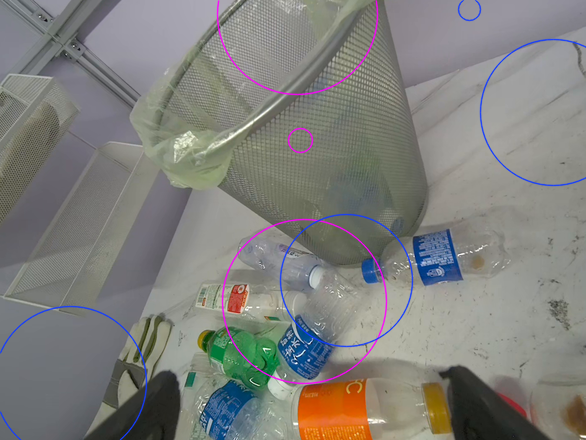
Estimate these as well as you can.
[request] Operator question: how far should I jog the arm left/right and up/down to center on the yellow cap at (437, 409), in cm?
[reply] 12.3 centimetres to the right, then 17.8 centimetres down
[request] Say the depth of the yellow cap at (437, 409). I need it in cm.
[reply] Around 26.4 centimetres
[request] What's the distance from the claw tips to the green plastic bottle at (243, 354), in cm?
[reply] Around 33.3 centimetres
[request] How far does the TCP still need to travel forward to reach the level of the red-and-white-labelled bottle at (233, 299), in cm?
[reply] Around 28.0 centimetres
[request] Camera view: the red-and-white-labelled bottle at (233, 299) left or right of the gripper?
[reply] Left
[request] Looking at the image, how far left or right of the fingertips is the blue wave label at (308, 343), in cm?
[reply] 0.2 centimetres to the right
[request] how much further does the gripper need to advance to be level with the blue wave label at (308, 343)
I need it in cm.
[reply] Around 18.1 centimetres
